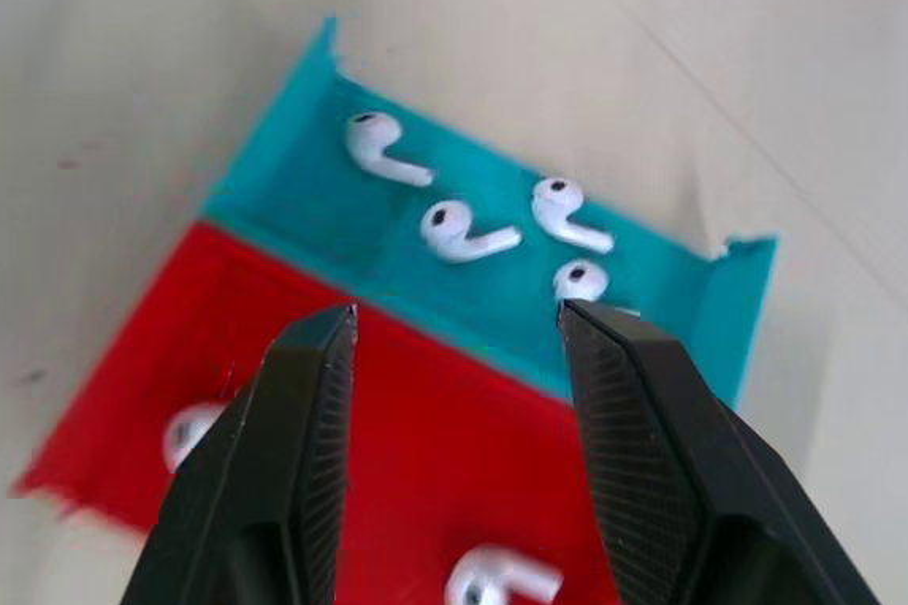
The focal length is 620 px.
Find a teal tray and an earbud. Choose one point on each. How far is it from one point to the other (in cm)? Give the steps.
Teal tray: at (350, 208), depth ≈ 20.6 cm
Earbud: at (558, 198), depth ≈ 21.2 cm
Offset in the image plane ≈ 7.0 cm
Depth offset = 21.2 − 20.6 = 0.6 cm
Total distance = √(offset in the image plane² + depth offset²) = √(7.0² + 0.6²) = 7.0 cm
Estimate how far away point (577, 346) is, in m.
0.093
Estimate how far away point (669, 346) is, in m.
0.075
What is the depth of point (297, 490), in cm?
6.1
